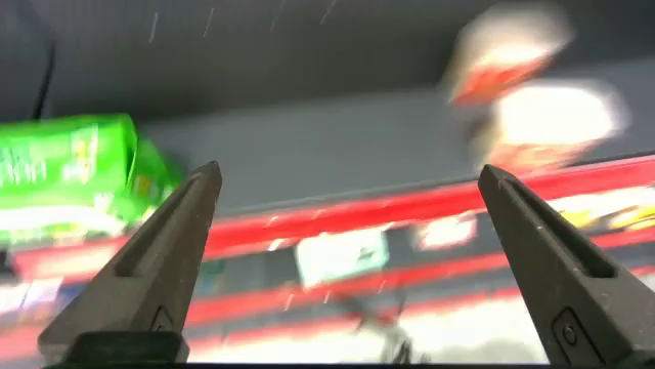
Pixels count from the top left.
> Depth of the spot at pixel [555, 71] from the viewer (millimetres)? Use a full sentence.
The estimated depth of the spot at pixel [555, 71] from the camera is 454 millimetres.
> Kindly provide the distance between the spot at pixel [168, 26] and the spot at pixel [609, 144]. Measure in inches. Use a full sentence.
The actual distance between the spot at pixel [168, 26] and the spot at pixel [609, 144] is close to 23.7 inches.
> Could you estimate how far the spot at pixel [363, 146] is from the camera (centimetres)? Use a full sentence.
From where the picture was taken, the spot at pixel [363, 146] is about 39.8 centimetres away.
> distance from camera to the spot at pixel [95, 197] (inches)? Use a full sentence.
From the lens, the spot at pixel [95, 197] is about 10.0 inches away.
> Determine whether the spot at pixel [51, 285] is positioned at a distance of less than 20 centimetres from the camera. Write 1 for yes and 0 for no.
0
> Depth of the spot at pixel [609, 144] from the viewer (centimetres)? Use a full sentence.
In camera coordinates, the spot at pixel [609, 144] has a depth of 39.2 centimetres.
